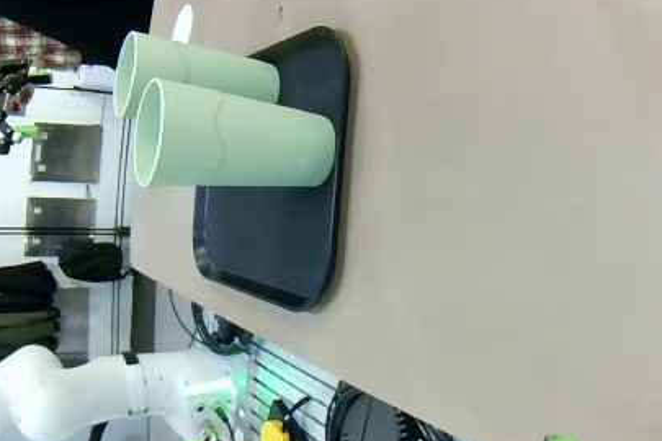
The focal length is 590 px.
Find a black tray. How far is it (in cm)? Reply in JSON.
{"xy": [265, 242], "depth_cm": 61.4}
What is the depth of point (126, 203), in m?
4.105
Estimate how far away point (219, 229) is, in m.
0.717
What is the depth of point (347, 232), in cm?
49.3
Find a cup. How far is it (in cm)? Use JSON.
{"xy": [200, 136], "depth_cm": 42.1}
